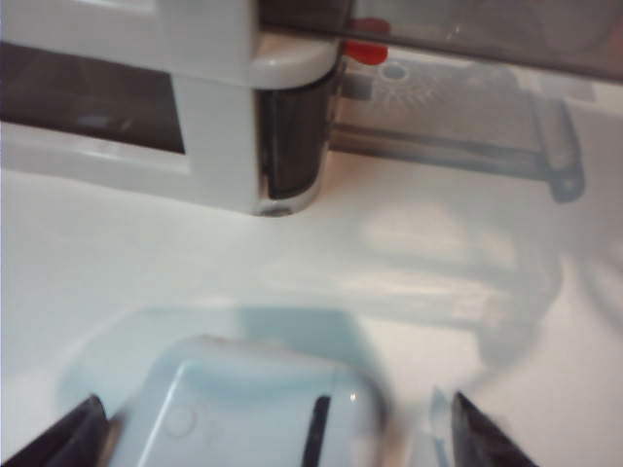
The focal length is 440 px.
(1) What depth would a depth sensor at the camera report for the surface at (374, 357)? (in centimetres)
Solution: 12.2
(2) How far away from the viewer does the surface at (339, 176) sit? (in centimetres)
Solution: 16.2
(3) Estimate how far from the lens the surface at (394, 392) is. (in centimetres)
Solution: 11.7
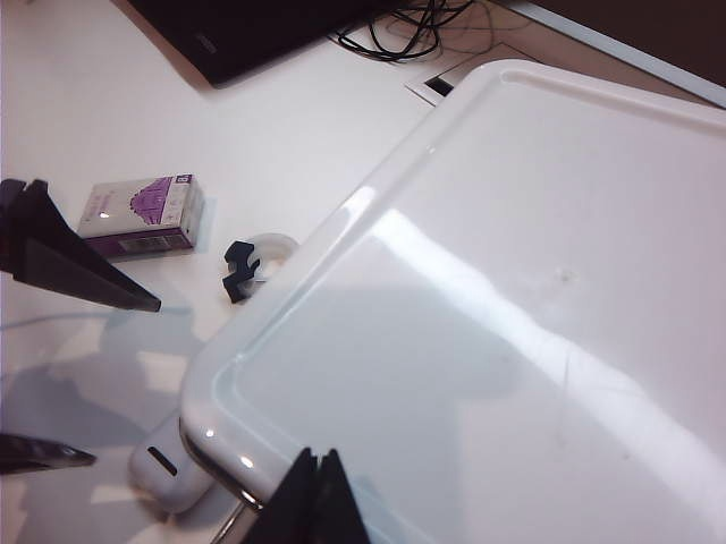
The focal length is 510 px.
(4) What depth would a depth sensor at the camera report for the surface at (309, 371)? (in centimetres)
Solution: 12.1
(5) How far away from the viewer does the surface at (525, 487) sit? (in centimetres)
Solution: 10.1
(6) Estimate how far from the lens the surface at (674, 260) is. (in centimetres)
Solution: 13.0
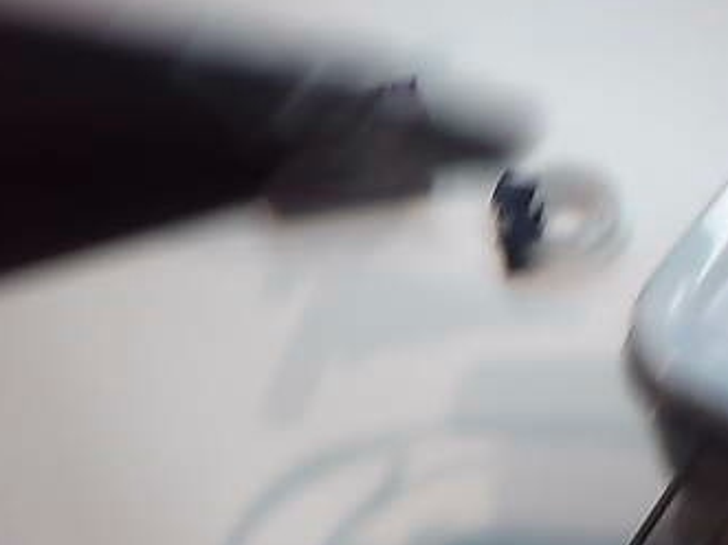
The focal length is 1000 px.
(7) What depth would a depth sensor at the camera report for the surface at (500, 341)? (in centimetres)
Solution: 38.0
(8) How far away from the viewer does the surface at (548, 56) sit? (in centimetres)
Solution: 47.3
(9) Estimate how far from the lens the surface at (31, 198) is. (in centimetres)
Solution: 12.4
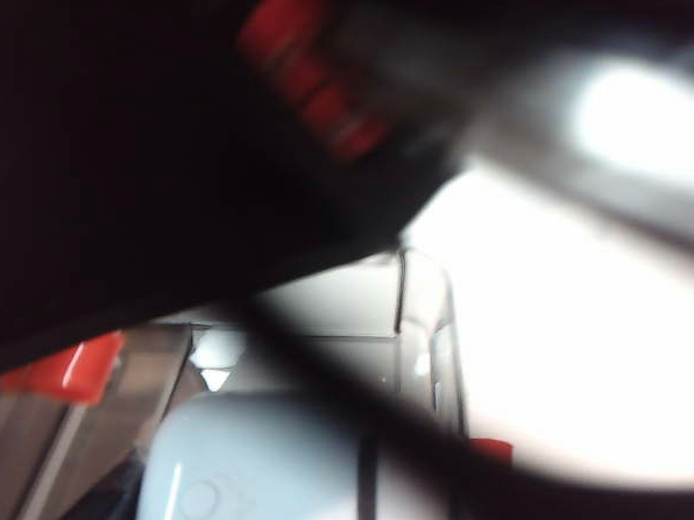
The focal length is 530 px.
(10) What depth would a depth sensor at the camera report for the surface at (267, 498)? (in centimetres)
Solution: 8.2
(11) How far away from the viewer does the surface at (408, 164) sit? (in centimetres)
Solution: 6.8
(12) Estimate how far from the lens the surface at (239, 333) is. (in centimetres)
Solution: 21.7
